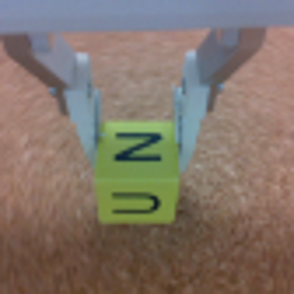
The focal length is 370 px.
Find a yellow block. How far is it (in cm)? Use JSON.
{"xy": [138, 166], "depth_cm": 17.1}
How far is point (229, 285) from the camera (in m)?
0.185
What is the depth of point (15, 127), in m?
0.232
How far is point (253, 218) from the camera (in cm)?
20.7
